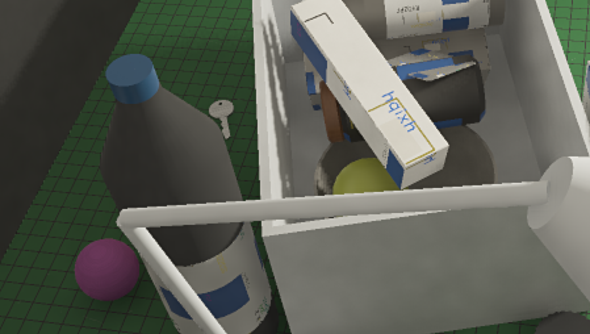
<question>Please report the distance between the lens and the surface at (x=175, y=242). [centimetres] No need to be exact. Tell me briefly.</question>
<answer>67 cm from the camera.</answer>
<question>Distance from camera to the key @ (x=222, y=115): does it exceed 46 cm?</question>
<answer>Yes</answer>
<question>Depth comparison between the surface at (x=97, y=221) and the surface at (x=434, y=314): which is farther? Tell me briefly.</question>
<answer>It's the surface at (x=97, y=221).</answer>
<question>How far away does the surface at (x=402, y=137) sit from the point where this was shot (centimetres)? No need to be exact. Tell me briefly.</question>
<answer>The surface at (x=402, y=137) sits about 76 cm away.</answer>
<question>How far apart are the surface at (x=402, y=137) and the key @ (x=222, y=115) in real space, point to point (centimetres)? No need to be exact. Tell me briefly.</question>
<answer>I'd say 30 cm.</answer>
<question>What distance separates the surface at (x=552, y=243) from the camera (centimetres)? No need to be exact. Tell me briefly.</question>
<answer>44 cm, roughly.</answer>
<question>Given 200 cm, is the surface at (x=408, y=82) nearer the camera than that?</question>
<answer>Yes</answer>
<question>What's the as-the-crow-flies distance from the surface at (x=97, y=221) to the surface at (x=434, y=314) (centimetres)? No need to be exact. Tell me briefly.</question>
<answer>That's roughly 36 cm.</answer>
